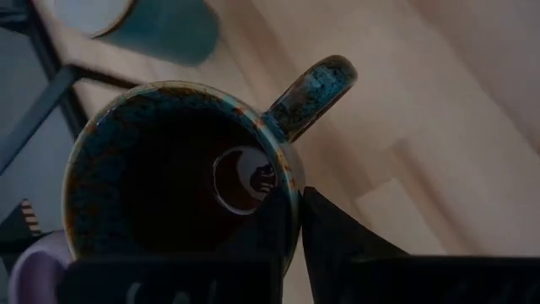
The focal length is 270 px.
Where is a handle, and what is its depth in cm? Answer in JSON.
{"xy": [326, 80], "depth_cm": 10.1}
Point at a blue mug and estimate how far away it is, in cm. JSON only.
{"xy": [141, 192], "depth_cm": 14.6}
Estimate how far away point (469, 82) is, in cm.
21.8
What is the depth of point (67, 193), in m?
0.11
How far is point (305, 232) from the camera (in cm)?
9.1
